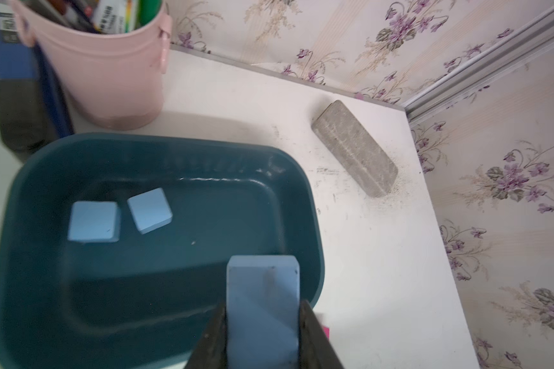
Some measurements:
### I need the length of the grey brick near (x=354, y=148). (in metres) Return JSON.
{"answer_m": 0.163}

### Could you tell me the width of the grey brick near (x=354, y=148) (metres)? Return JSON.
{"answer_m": 0.069}

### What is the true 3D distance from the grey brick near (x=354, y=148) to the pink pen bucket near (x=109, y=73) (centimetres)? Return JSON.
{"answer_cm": 31.7}

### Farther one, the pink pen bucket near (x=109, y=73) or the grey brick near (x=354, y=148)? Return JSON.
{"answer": "grey brick"}

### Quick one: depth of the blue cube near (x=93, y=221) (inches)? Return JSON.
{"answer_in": 7.1}

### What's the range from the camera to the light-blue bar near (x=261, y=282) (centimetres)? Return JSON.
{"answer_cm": 8.0}

